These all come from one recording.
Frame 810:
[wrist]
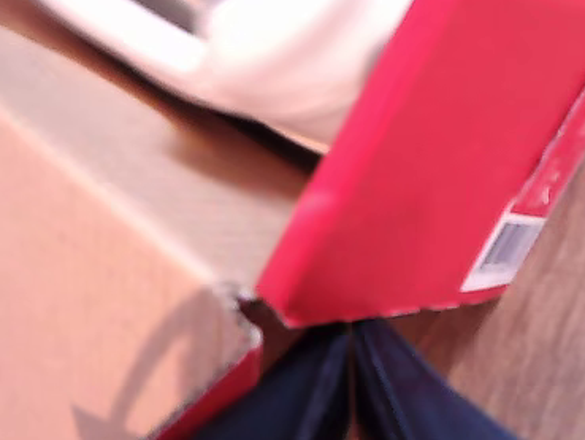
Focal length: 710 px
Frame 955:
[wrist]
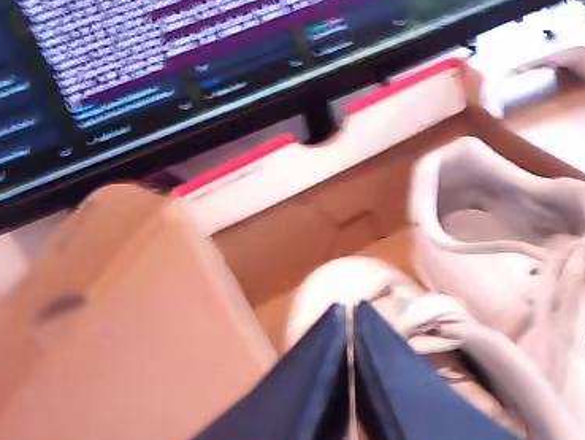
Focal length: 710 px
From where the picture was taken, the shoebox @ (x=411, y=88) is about 458 millimetres away.
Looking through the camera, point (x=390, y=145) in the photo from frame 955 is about 471 millimetres away.
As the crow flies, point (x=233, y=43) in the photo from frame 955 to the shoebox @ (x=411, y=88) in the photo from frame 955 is 118 millimetres.
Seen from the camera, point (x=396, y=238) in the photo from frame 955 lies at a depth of 513 millimetres.
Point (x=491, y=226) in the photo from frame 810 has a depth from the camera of 146 millimetres.
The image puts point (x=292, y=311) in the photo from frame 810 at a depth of 100 millimetres.
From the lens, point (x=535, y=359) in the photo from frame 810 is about 189 millimetres away.
